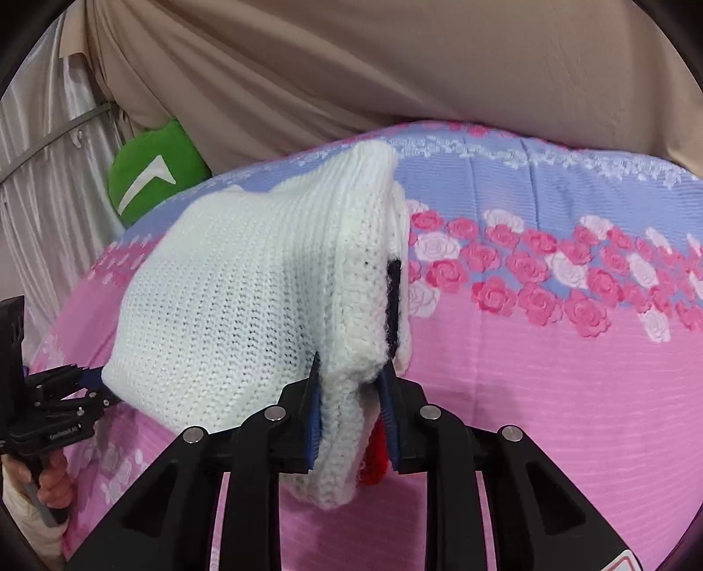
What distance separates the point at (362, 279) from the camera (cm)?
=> 11.5
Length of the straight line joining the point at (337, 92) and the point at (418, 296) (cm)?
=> 41.2
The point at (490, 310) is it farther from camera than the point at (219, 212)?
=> Nope
